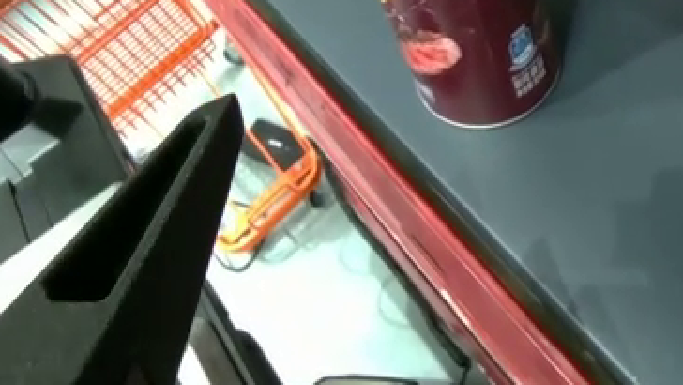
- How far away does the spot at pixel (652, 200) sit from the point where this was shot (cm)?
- 22.0 cm
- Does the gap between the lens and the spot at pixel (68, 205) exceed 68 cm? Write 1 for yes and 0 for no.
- 0
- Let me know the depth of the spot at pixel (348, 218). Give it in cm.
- 130.7 cm
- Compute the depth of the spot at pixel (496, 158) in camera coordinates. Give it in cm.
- 25.5 cm
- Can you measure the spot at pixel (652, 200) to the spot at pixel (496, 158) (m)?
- 0.065 m
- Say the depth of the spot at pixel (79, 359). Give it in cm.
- 7.5 cm
